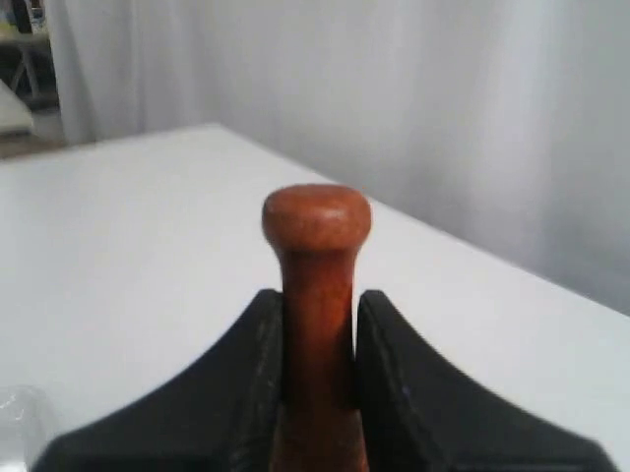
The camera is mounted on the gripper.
<question>Who's farther from the camera here, the reddish-brown wooden pestle near (317,247) or pixel (216,251)?</question>
<answer>Pixel (216,251)</answer>
<question>Quick one: pixel (491,73) nearer the lens than pixel (240,194)?</question>
<answer>Yes</answer>
<question>What's the distance between pixel (195,330) and the reddish-brown wooden pestle near (317,247), in cm?</question>
<answer>~32.7 cm</answer>
<question>Not the pixel distance, the real one: how far is pixel (135,280) from pixel (240,194), in cm?</question>
<answer>~22.9 cm</answer>
<question>Could you figure out which of pixel (537,196) and pixel (88,328) is farther away?</question>
<answer>Pixel (537,196)</answer>
<question>Find the distance between pixel (135,280) and the camera. Measure in cm.</question>
<answer>~47.1 cm</answer>
<question>Is pixel (195,330) less than 20 cm from the camera?</question>
<answer>No</answer>
